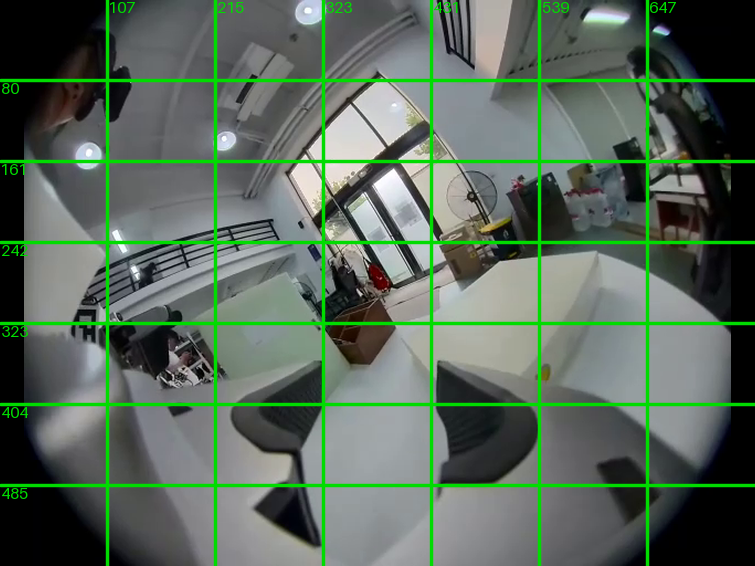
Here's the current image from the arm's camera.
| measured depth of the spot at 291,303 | 0.39 meters |
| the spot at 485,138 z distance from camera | 1.92 meters |
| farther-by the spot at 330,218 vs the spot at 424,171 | 1.19 meters |
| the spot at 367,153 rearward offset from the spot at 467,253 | 0.77 meters |
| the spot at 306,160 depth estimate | 3.67 meters |
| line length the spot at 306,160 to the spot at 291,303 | 4.88 meters |
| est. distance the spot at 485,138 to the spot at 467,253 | 1.98 meters |
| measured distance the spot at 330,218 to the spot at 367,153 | 1.77 meters |
